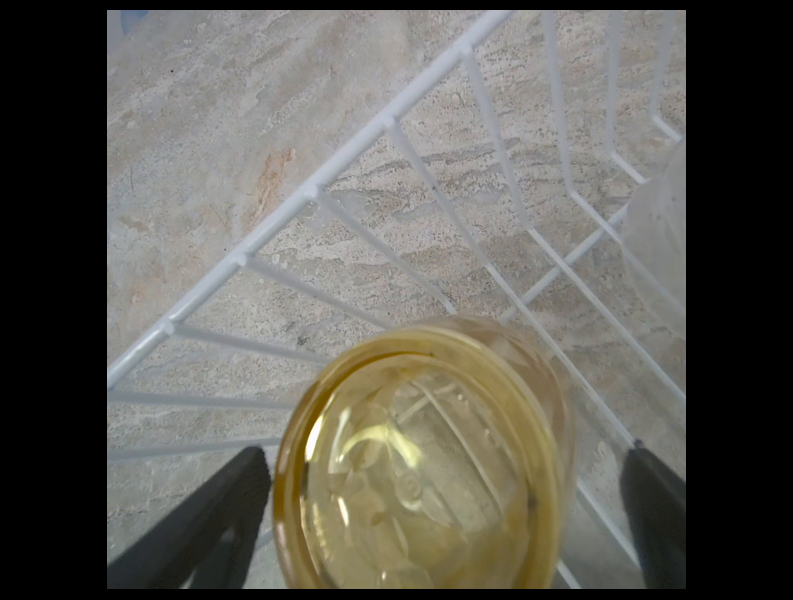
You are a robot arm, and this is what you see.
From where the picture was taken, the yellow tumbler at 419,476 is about 3.1 inches away.
